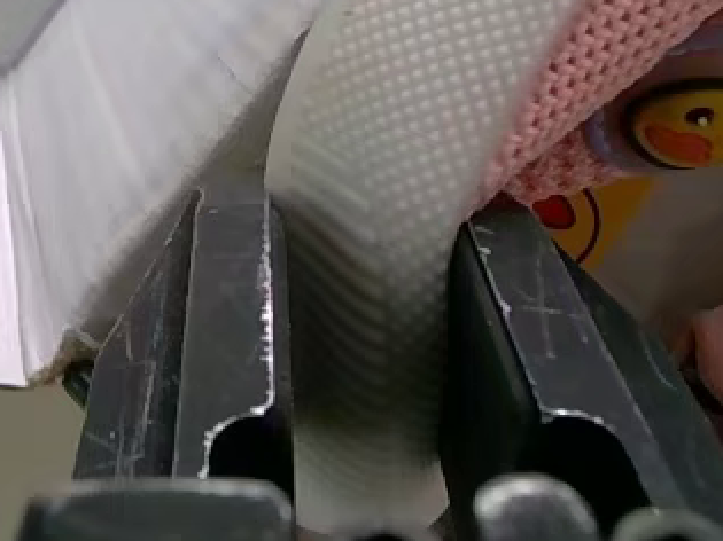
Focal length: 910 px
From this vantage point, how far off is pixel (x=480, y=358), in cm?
7 cm
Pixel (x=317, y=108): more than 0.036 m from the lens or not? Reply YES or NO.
YES
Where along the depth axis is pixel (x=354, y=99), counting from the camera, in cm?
8 cm
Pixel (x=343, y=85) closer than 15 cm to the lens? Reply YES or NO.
YES
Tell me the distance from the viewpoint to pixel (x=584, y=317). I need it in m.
0.07 m
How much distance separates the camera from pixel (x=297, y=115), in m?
0.08 m
